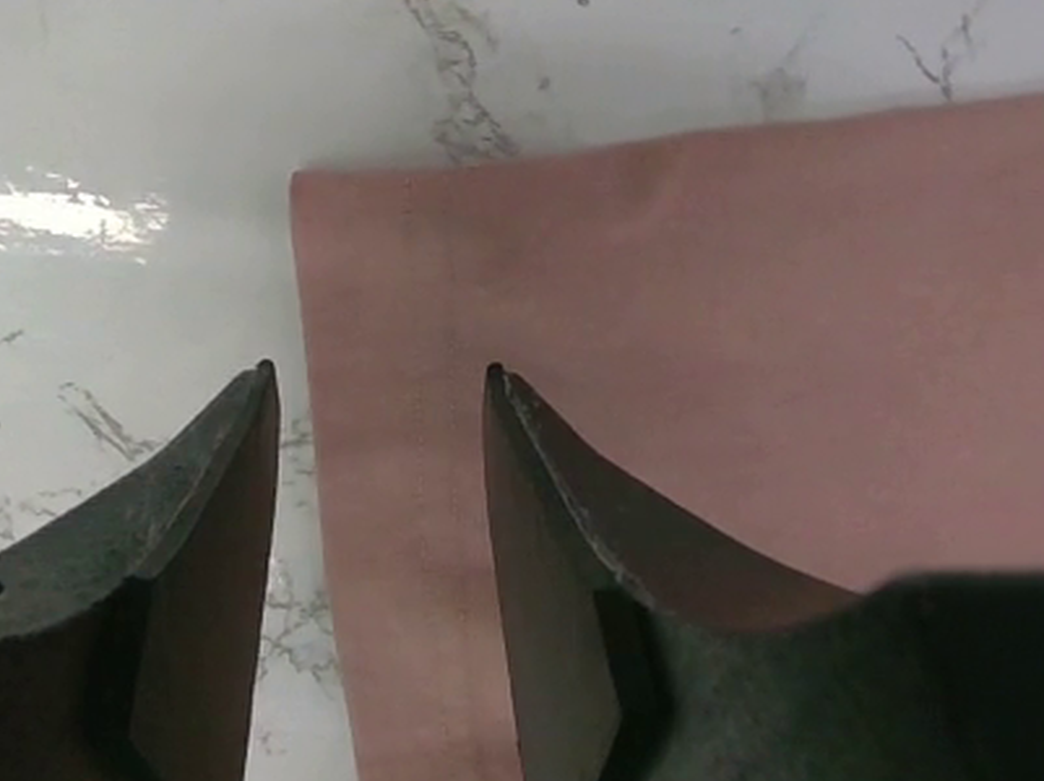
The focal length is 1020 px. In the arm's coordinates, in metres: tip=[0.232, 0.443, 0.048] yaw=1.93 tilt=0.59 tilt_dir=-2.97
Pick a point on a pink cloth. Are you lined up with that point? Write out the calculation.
Pink cloth: pixel (925, 337)
Going straight down, the gripper lands at: (356, 327)
Offset right in the image ≈ 0.108 m
Offset up in the image ≈ -0.006 m
Image right, in the arm's axes = (cos(yaw), sin(yaw)) = (cos(1.93), sin(1.93)) = (-0.352, 0.936)
Image up, in the arm's axes = (-sin(yaw), cos(yaw)) = (-0.936, -0.352)
Move = offset right × image right + offset up × image up = 0.108 × (-0.352, 0.936) + (-0.006) × (-0.936, -0.352) = (-0.032, 0.103) m
New position = tip + move = (0.232, 0.443) + (-0.032, 0.103) = (0.200, 0.546) m
Distance to move = √((-0.032)² + 0.103²) = 0.108 m
Lined up (within 0.02 m)? 0.108 ≥ 0.02, so no
